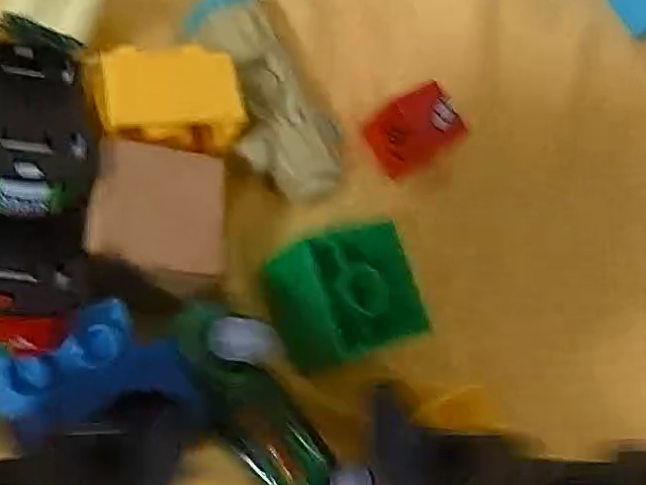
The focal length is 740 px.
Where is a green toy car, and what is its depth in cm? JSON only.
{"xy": [269, 434], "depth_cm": 14.7}
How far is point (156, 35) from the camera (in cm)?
19.6
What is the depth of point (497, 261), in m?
0.22
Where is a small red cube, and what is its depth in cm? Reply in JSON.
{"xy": [415, 129], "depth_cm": 20.8}
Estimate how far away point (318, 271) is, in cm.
17.8
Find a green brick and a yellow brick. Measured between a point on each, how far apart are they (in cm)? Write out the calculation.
Green brick: at (348, 295), depth ~ 17.4 cm
Yellow brick: at (170, 92), depth ~ 16.6 cm
Offset in the image plane ~ 6.3 cm
Depth offset = 17.4 - 16.6 = 0.8 cm
Straight-line distance = sqrt(offset in the image plane**2 + depth offset**2) = sqrt(6.3**2 + 0.8**2) = 6.4 cm
